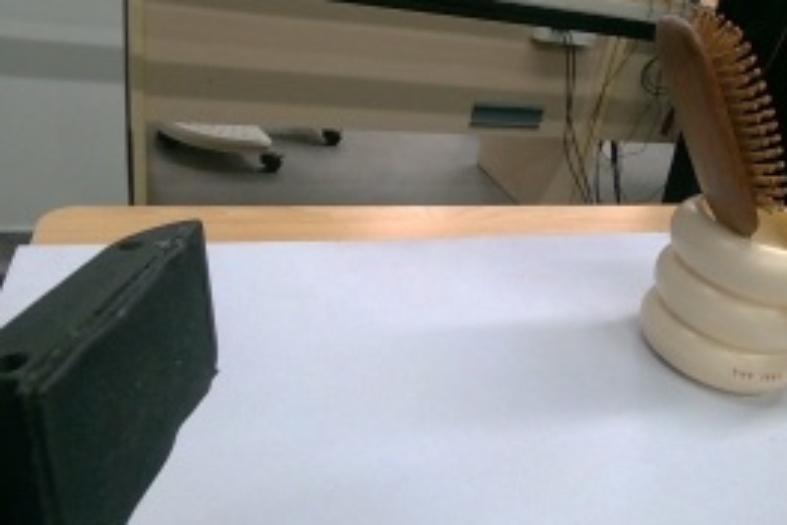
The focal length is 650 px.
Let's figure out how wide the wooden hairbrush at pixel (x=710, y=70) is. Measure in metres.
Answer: ~0.046m.
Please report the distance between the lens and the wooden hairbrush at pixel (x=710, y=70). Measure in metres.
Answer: ~0.321m.
